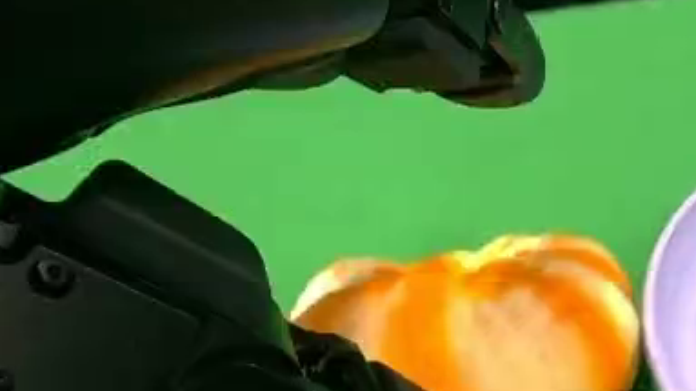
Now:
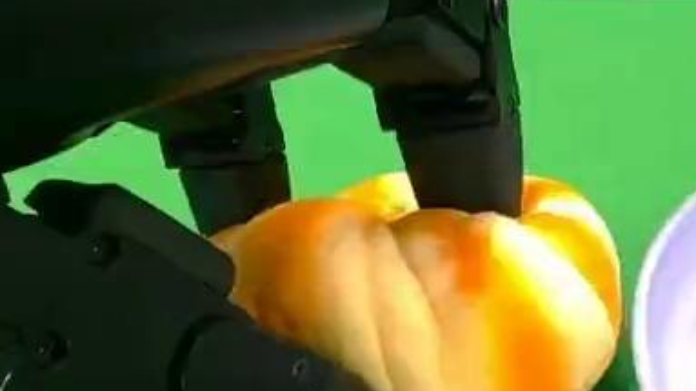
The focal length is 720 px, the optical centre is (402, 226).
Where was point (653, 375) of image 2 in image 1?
[671, 373]
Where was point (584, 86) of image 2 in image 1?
[564, 104]
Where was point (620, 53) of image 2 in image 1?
[592, 67]
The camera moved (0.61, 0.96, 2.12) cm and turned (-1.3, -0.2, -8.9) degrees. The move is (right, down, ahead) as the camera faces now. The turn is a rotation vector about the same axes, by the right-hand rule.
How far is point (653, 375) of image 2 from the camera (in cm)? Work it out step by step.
Match in image 1: (671, 373)
Lens distortion: small
Corrected for the turn = (671, 373) rotated by (1.3, 0.2, 8.9) degrees = (648, 396)
Parallax in y = 396 - 375 = 21 px
Pixels from centre = 396 - 226 = 170 px
Depth = (focal length · move down - pixels from centre · move ahead) / parallax = (720 · 0.96 - 170 · 2.12) / 21 = (691.2 - 360.4) / 21 = 330.8 / 21 = 15.8 cm
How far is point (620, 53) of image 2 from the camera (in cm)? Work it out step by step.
Match in image 1: (592, 67)
Lens distortion: small
Corrected for the turn = (592, 67) rotated by (1.3, 0.2, 8.9) degrees = (619, 81)
Parallax in y = 81 - 53 = 28 px
Pixels from centre = 81 - 226 = -145 px
Depth = (focal length · move down - pixels from centre · move ahead) / parallax = (720 · 0.96 - (-145) · 2.12) / 28 = (691.2 - (-307.4)) / 28 = 998.6 / 28 = 35.7 cm
